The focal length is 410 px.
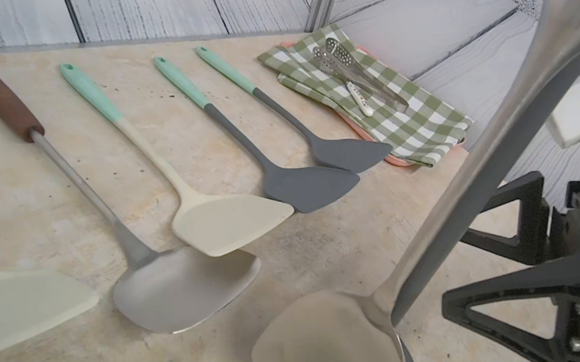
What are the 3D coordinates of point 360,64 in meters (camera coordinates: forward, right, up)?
(0.732, 0.133, 0.194)

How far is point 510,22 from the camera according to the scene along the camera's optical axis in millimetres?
619

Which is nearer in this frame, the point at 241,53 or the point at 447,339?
the point at 447,339

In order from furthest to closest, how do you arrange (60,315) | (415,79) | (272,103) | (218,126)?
(415,79) → (272,103) → (218,126) → (60,315)

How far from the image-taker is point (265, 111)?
0.556 metres

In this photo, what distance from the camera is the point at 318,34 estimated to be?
731 millimetres

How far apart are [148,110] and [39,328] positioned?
0.280m

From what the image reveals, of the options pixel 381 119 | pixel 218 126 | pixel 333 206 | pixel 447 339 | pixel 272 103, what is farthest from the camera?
pixel 381 119

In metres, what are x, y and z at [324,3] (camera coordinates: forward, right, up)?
(0.802, 0.075, 0.320)

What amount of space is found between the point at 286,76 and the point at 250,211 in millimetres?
300

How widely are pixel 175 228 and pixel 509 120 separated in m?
0.280

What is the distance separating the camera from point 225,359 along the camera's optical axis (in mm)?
303

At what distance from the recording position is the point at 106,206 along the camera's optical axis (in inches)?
14.10

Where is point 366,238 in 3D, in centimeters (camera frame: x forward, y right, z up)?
(43.7, 8.7, -6.0)

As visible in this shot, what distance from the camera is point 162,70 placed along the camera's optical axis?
0.539 metres

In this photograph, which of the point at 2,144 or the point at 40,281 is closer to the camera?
the point at 40,281

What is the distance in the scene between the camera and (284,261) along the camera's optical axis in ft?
1.259

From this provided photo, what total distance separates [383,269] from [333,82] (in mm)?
348

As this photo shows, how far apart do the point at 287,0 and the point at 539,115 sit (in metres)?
0.689

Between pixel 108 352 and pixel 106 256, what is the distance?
76mm

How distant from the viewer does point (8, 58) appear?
0.473 metres

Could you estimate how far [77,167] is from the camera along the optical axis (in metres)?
0.393

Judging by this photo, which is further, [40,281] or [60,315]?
[40,281]
